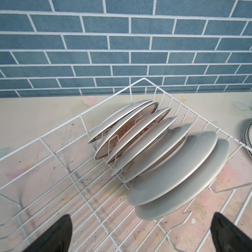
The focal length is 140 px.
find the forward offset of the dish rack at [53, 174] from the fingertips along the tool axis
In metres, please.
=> That'd be 0.214 m.
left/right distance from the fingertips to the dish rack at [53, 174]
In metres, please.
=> Maybe 0.208 m to the left.
